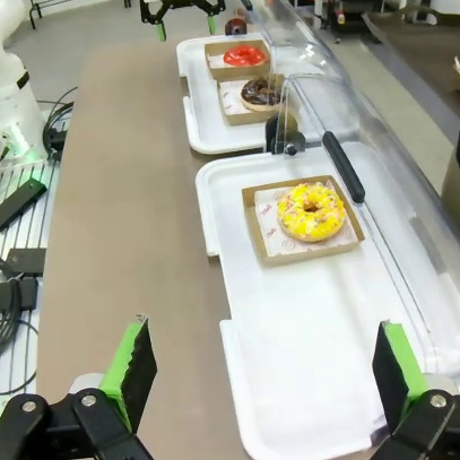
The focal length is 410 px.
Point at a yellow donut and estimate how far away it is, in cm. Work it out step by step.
Position in the image: (311, 210)
Edges: (278, 211), (345, 211)
Size in the image = 345 − 278 = 67 px
Actual size ≈ 9.4 cm
Distance = focal length × actual size / size in the image = 410 × 9.4 / 67 = 57.5 cm
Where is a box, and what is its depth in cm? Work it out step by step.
Position in the image: (318, 250)
Edges: (248, 229), (353, 210)
Size in the image = √((353 − 248)² + (229 − 210)²) = 107 px
Actual size ≈ 15.1 cm
Distance = focal length × actual size / size in the image = 410 × 15.1 / 107 = 57.9 cm
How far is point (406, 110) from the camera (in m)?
2.216
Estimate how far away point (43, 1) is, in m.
3.497
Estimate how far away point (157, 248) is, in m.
0.570
